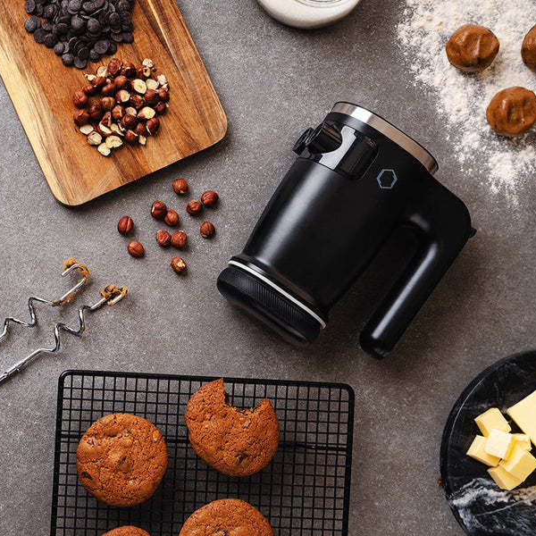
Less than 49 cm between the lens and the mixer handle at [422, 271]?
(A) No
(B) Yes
(A) No
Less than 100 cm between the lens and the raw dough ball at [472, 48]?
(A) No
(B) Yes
(B) Yes
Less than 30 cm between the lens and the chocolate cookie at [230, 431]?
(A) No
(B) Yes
(A) No
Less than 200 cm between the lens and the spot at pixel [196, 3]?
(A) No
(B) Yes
(B) Yes
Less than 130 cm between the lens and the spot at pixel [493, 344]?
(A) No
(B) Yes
(B) Yes
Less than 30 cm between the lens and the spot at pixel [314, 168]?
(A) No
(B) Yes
(A) No
